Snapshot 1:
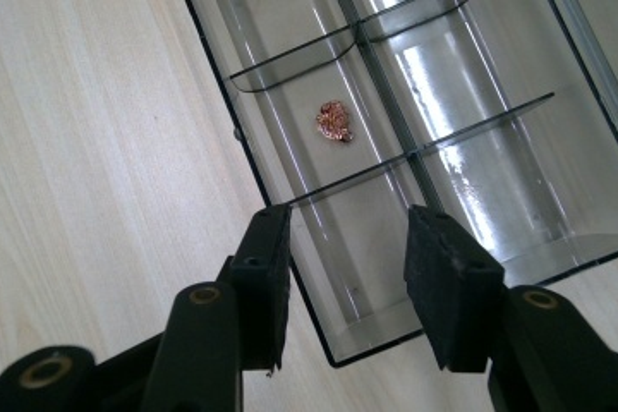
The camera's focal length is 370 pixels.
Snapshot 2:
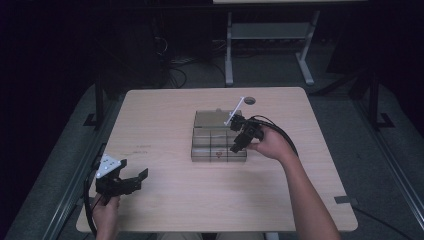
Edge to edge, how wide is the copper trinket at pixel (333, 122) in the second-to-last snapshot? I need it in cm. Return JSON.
{"answer_cm": 1.5}
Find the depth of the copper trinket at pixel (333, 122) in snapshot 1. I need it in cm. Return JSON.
{"answer_cm": 17.7}
